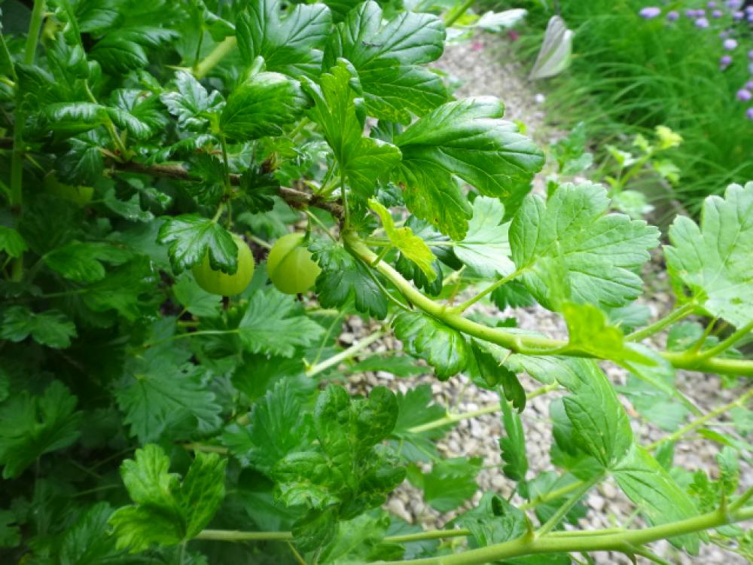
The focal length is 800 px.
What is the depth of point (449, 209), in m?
0.247
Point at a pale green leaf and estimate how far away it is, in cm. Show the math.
Pixel: (580, 247)
Edge pixels: (511, 224), (641, 265)
Size in pixels = sqrt((641 - 511)**2 + (265 - 224)**2) = 136 px
Physical size ~ 4.1 cm
Distance = focal length * physical size / size in pixels = 800 * 4.1 / 136 = 24.1 cm
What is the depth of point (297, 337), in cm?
38.3
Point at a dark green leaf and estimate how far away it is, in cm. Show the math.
Pixel: (464, 159)
Edge pixels: (404, 186), (523, 136)
Size in pixels = sqrt((523 - 404)**2 + (186 - 136)**2) = 129 px
Physical size ~ 3.9 cm
Distance = focal length * physical size / size in pixels = 800 * 3.9 / 129 = 24.2 cm
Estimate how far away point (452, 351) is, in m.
0.232
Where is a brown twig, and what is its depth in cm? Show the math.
Pixel: (186, 175)
Edge pixels: (114, 161), (342, 206)
Size in pixels = sqrt((342 - 114)**2 + (206 - 161)**2) = 232 px
Physical size ~ 8.0 cm
Distance = focal length * physical size / size in pixels = 800 * 8.0 / 232 = 27.6 cm
